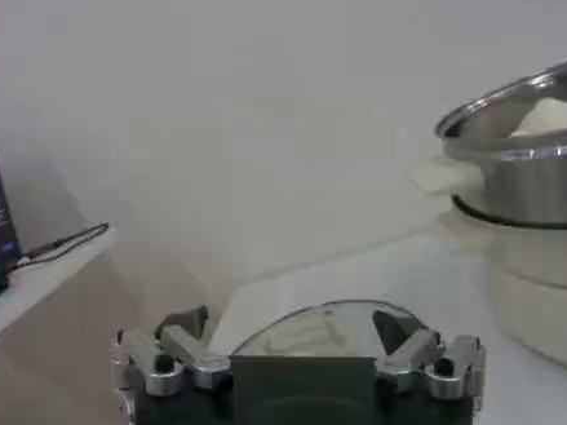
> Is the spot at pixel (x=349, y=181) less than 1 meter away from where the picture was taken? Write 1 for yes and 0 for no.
1
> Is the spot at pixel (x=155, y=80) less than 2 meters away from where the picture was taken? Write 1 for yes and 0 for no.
1
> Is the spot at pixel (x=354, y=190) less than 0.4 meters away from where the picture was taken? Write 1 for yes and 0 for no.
0
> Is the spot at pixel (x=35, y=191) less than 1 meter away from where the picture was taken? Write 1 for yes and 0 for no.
1
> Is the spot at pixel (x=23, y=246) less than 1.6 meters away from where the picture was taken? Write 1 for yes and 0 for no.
1
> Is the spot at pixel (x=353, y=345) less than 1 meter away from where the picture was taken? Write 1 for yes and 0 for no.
1
